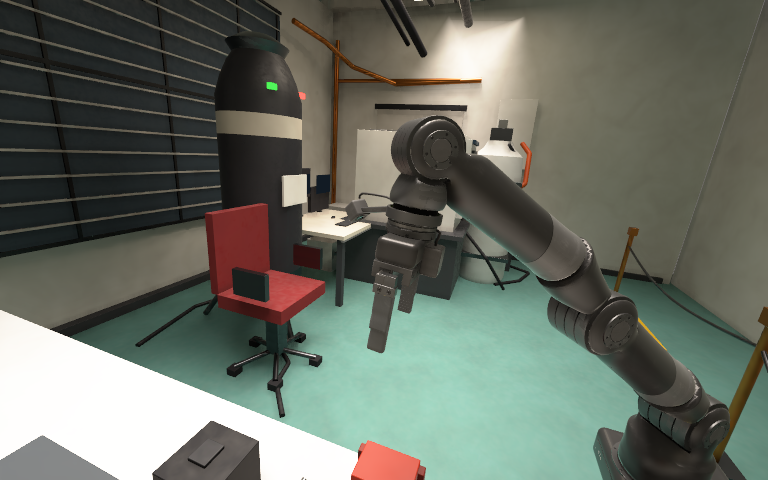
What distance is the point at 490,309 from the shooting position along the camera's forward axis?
10.748 feet

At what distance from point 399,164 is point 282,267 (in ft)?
7.660

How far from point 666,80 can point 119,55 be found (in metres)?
5.748

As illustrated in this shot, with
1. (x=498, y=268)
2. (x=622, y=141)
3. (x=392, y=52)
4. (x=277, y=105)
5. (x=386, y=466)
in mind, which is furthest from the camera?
(x=392, y=52)

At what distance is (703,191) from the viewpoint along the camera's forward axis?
4056mm

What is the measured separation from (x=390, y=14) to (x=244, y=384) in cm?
397.6

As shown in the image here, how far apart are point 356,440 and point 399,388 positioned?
477 millimetres

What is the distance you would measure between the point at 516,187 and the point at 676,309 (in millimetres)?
4595

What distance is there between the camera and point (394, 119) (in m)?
5.119

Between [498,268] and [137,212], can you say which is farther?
[498,268]

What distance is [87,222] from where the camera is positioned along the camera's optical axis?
2357mm

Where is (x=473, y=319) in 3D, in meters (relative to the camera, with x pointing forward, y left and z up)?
(3.047, -0.868, -0.771)

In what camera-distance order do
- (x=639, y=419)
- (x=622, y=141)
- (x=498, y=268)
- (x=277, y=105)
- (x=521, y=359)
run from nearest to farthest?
(x=639, y=419), (x=277, y=105), (x=521, y=359), (x=498, y=268), (x=622, y=141)

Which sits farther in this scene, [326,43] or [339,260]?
[326,43]

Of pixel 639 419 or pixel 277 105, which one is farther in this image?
pixel 277 105

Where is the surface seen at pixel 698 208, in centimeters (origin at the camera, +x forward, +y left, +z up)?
(410.0, -410.2, 41.1)

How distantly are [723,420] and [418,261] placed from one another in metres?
0.754

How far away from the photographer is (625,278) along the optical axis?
4499 millimetres

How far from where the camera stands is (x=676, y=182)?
4096mm

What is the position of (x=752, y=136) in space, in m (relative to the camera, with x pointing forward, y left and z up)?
(3.397, -3.982, 1.119)

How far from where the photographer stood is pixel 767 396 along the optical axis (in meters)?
2.256

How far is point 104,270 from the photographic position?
2.591 m

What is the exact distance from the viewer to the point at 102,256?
2562mm
